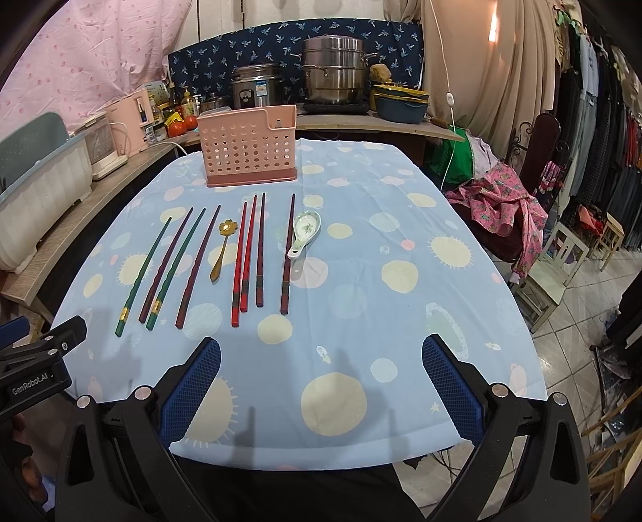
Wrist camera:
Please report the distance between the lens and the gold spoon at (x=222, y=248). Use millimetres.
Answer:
316 millimetres
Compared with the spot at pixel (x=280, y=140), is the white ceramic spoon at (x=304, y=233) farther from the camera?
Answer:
No
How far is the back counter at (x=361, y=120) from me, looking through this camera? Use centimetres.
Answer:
82.1 centimetres
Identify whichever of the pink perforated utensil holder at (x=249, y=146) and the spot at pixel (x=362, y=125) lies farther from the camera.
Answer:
The spot at pixel (x=362, y=125)
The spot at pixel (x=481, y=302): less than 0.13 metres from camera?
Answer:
No
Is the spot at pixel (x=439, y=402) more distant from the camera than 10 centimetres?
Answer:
Yes
